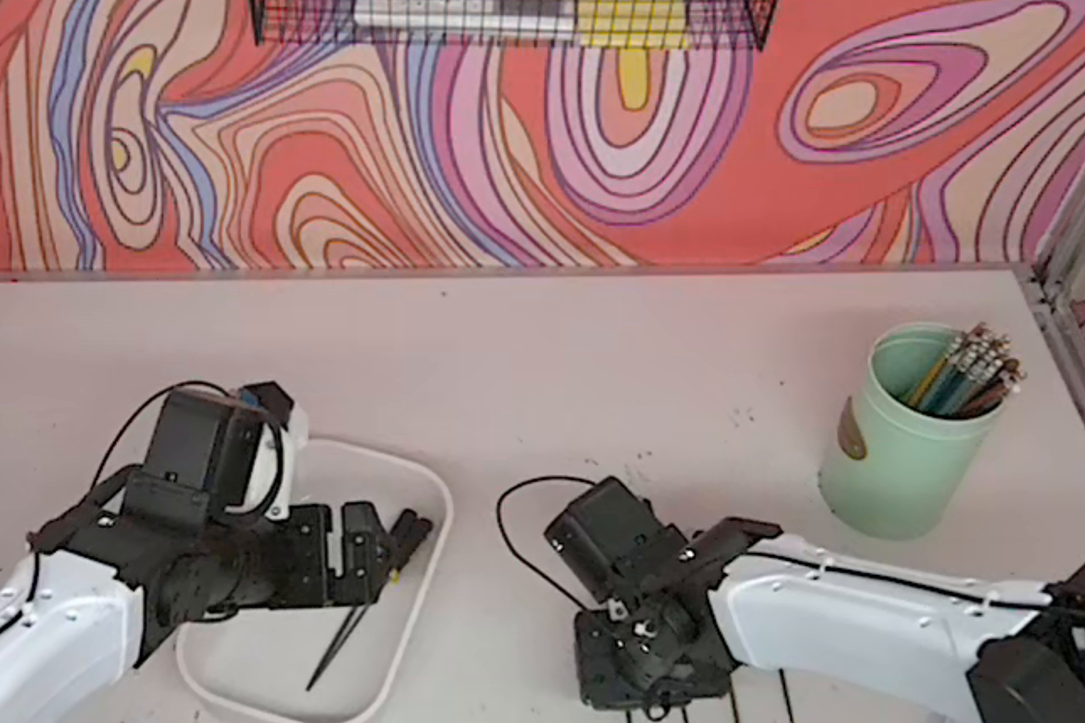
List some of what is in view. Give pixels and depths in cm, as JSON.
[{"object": "clear tube in basket", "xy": [519, 7], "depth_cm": 83.4}, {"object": "coloured pencils bundle", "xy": [972, 371], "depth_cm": 91.6}]
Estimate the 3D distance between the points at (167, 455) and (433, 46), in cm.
54.6
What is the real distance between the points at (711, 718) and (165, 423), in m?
0.50
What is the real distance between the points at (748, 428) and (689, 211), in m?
0.23
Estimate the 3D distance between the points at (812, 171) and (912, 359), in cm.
25.5
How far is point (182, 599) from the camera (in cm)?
64.5
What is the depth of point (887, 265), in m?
1.27
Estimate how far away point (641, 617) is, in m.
0.71
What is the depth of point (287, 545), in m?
0.78
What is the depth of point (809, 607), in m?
0.62
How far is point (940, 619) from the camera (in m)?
0.56
